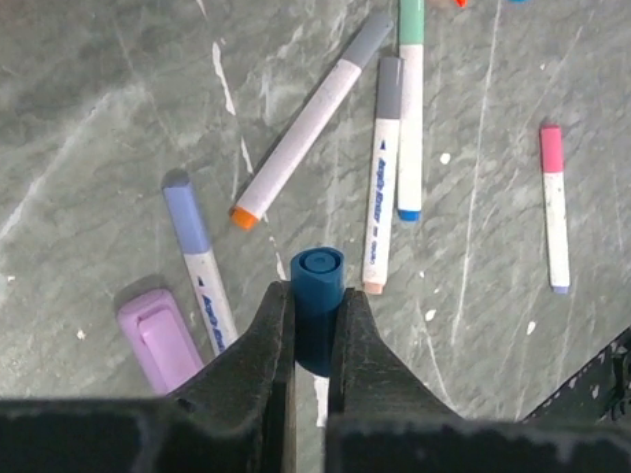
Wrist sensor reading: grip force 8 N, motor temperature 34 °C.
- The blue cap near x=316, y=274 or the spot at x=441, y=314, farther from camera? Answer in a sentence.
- Between the blue cap near x=316, y=274 and the spot at x=441, y=314, the object deeper in the scene is the spot at x=441, y=314.
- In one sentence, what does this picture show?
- A dark gripper holds a dark blue object above a grey, marble-patterned surface with several markers and a purple object lying on it.
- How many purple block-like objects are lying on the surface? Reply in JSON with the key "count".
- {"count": 1}
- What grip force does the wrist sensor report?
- 8 N
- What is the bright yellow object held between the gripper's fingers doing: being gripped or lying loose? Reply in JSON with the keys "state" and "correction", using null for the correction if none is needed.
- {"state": "being gripped", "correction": "The object between the fingers is dark blue, not bright yellow."}
